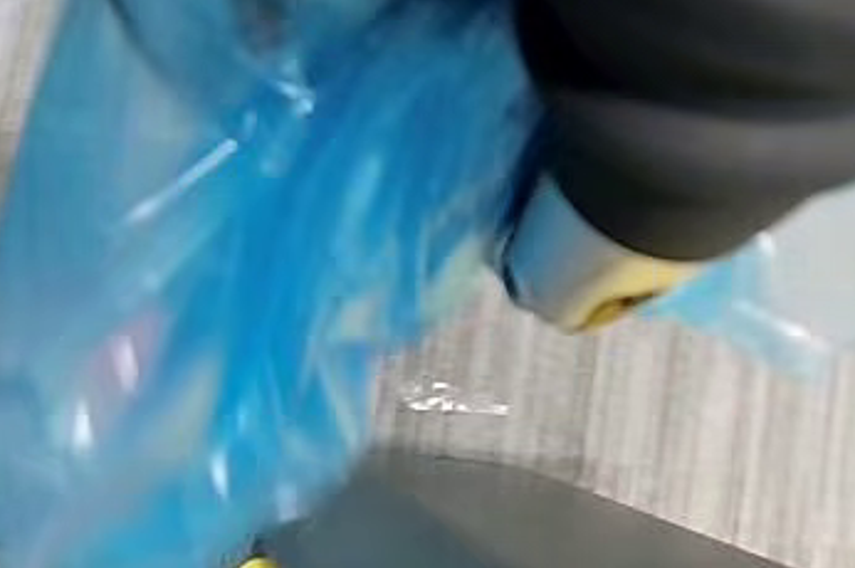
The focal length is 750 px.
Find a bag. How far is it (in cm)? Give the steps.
Pixel: (218, 295)
Edge pixels: (22, 144), (454, 271)
Span in pixels = sqrt((454 - 22)^2 + (271 - 144)^2) = 450 px
True span: about 5.7 cm
Depth = focal length * true span / span in pixels = 750 * 5.7 / 450 = 9.5 cm
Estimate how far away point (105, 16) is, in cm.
8.6
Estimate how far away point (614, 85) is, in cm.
6.2
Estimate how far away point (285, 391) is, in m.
0.106
